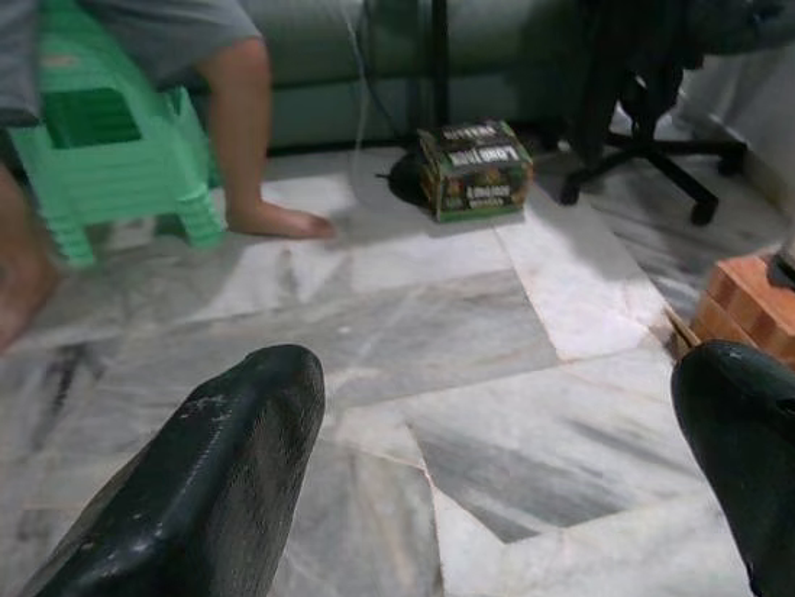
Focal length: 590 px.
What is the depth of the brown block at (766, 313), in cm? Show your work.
True size ~ 9.5 cm
Edge pixels: (747, 334), (788, 290)
Apparent size = sqrt((788 - 747)**2 + (334 - 290)**2) = 60 px
Depth = focal length * true size / apparent size = 590 * 9.5 / 60 = 93.4 cm
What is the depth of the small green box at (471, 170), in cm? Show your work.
True size ~ 25.7 cm
Edge pixels: (422, 177), (531, 163)
Apparent size = sqrt((531 - 422)**2 + (177 - 163)**2) = 110 px
Depth = focal length * true size / apparent size = 590 * 25.7 / 110 = 137.8 cm
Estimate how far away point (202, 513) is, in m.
0.059
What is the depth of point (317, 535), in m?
0.849
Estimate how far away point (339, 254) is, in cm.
129.9
